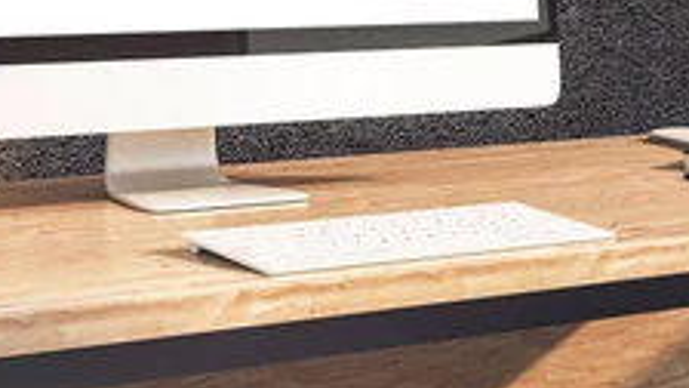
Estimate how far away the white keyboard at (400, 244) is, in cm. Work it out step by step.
Opposite edges: (213, 258), (587, 222)
Actual size ≈ 24.6 cm
Size in pixels = sqrt((587 - 213)^2 + (258 - 222)^2) = 376 px
Focal length ≈ 1920 px
Depth = focal length * actual size / size in pixels = 1920 * 24.6 / 376 = 125.6 cm
